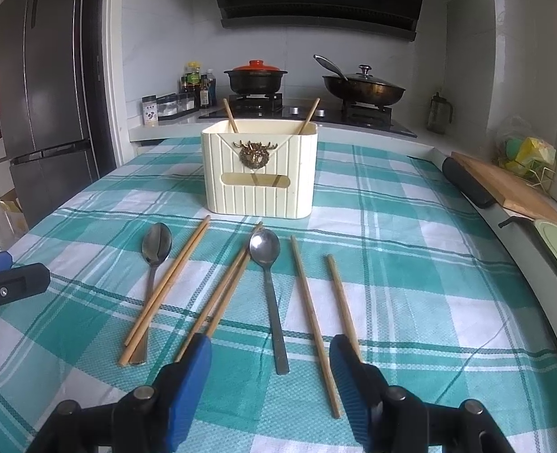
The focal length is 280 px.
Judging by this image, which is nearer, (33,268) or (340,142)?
(33,268)

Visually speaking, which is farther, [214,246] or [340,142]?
[340,142]

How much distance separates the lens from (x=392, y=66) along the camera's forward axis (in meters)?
1.10

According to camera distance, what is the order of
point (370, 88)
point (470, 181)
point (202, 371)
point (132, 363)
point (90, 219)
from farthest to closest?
point (370, 88)
point (470, 181)
point (90, 219)
point (132, 363)
point (202, 371)

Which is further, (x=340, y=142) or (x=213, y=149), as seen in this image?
(x=340, y=142)

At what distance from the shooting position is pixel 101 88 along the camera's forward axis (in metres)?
0.73

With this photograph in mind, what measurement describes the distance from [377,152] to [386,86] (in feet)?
1.02

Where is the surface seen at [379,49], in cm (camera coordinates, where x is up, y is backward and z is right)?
(86.9, -106.8, 48.2)

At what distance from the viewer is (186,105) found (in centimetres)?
107.6

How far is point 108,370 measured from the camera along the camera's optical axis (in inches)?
6.99

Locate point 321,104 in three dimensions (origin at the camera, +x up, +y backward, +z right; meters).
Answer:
(0.610, -1.261, 0.214)

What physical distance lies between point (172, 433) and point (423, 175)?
0.74m

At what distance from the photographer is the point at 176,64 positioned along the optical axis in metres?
1.09

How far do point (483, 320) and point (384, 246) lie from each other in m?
0.16

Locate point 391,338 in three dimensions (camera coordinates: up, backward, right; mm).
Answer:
(-100, -225, 106)

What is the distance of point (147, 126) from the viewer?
88.3cm

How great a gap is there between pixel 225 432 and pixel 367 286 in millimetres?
207

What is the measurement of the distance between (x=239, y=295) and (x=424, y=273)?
0.736 feet

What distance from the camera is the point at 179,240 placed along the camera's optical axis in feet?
1.16

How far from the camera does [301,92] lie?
125.3cm

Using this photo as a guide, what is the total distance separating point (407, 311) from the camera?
251 mm

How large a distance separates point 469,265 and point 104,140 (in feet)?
3.63

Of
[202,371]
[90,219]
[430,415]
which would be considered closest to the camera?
[430,415]
